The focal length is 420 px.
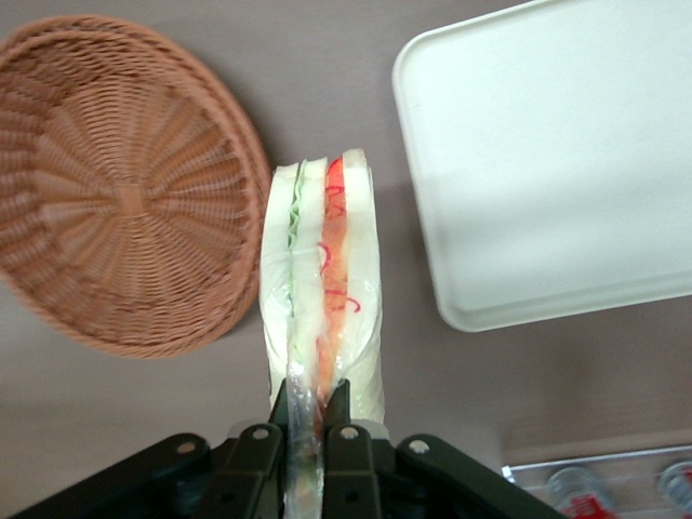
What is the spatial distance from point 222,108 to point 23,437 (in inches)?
19.60

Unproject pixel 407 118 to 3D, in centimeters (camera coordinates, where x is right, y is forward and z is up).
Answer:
(5.0, 36.1, 12.7)

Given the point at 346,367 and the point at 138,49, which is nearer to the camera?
the point at 346,367

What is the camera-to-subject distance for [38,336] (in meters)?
0.476

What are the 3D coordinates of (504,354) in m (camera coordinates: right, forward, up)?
(0.155, 0.416, -0.088)

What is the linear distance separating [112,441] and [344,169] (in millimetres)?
496

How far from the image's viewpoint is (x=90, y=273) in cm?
42.9

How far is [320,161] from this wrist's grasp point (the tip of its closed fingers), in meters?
0.111

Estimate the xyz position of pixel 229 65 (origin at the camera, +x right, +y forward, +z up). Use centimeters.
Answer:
(-10.5, 36.8, 17.6)

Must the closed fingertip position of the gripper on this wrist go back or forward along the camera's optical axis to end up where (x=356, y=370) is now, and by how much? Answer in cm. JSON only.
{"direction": "back", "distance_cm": 1.8}

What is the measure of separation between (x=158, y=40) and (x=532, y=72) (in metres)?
0.295

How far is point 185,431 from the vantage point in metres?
0.490

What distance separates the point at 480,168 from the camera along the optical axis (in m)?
0.367

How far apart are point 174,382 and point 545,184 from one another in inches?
17.07

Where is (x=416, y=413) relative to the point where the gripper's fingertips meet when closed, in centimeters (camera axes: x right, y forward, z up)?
(8.5, 28.3, -10.6)

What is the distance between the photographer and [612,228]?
368 mm

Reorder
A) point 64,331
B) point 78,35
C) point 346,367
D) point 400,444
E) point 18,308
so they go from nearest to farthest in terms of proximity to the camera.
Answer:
point 400,444
point 346,367
point 78,35
point 64,331
point 18,308

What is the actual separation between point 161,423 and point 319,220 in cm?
42.7

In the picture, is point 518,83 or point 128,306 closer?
point 518,83

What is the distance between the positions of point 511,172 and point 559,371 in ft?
0.670

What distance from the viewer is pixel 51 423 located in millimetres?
510

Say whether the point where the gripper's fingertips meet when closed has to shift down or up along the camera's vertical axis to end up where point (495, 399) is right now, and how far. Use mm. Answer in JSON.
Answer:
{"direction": "down", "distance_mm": 86}

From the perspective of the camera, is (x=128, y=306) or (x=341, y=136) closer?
(x=341, y=136)

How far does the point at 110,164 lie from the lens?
1.275ft

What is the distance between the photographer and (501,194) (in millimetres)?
371

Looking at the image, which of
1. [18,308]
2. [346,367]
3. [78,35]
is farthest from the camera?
[18,308]

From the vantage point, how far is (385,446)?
0.387ft
